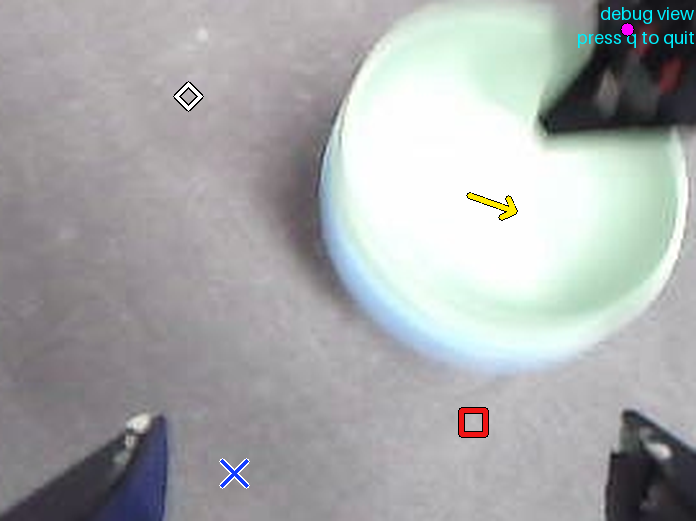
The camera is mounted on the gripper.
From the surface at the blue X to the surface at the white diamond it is 19.5 centimetres.
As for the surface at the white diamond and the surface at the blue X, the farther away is the surface at the white diamond.
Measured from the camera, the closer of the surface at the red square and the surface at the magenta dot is the surface at the magenta dot.
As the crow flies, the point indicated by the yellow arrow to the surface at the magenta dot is 9.1 centimetres.
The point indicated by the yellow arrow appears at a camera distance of 48.1 centimetres.
